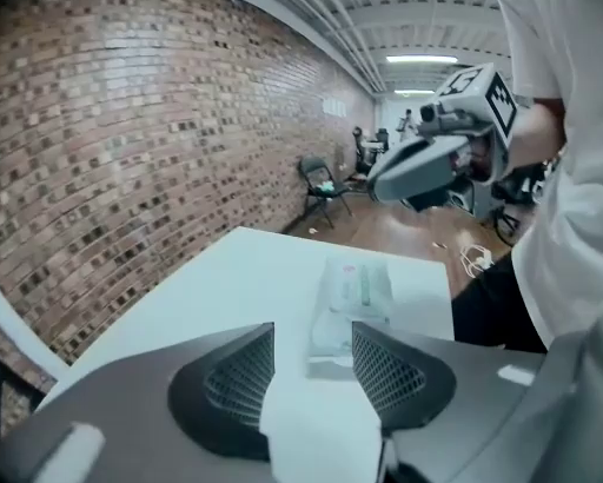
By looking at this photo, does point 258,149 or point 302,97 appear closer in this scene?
point 258,149

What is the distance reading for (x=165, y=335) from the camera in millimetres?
260

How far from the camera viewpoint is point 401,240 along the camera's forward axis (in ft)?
5.67

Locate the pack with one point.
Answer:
[349, 299]

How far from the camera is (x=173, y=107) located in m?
0.74

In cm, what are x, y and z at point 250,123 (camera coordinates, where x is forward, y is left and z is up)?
(124.2, 42.2, 94.1)

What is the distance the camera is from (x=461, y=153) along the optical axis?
105 mm

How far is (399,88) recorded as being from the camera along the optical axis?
3580mm

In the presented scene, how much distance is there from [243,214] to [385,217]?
175.3 cm

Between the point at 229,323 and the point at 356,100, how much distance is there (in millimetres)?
4906

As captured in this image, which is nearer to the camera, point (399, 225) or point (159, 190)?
point (159, 190)

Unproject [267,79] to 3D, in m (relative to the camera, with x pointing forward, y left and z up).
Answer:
(1.240, 0.325, 1.437)

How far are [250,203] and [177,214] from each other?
2.017 feet

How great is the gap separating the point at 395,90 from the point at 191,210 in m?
5.85

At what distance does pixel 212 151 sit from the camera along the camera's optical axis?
1.05 meters

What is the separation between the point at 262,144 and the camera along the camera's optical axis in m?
1.41

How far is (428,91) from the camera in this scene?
3.21 meters

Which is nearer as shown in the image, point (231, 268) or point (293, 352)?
point (293, 352)
